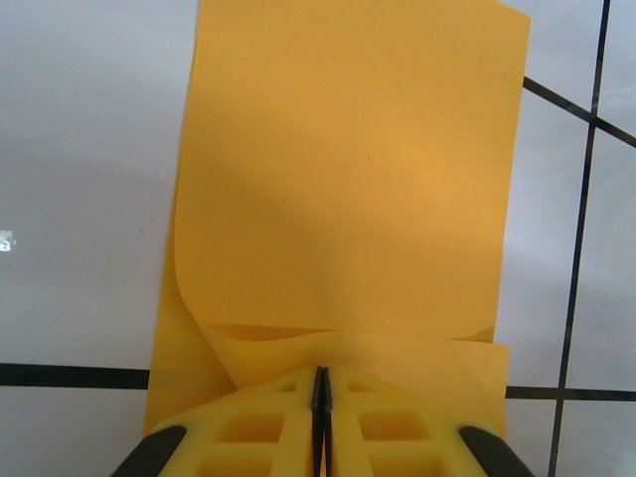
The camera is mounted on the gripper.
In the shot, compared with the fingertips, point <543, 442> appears lower.
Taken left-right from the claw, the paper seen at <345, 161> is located 0.6 cm to the right.
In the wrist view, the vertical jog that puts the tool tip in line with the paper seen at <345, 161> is 4.6 cm up.
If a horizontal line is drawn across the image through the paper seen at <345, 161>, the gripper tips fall below it.
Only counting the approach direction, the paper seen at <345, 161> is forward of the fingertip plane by 2.8 cm.
